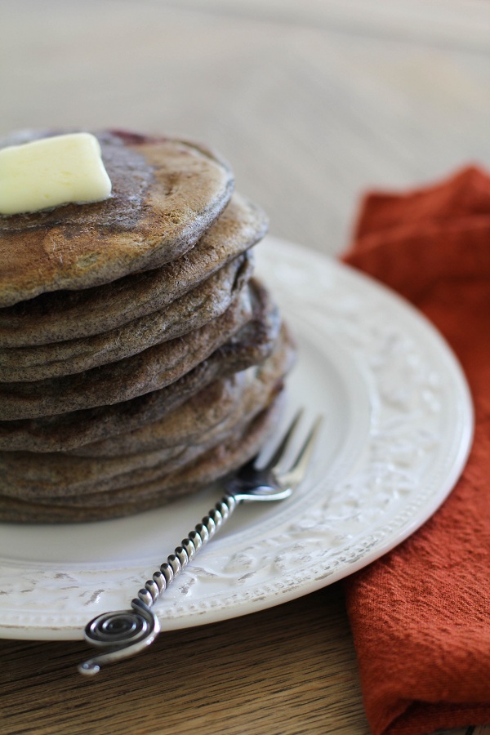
Give me the depth of the pancake @ <204, 408>. In cm, please. Leave out the unit.
Answer: 38.4
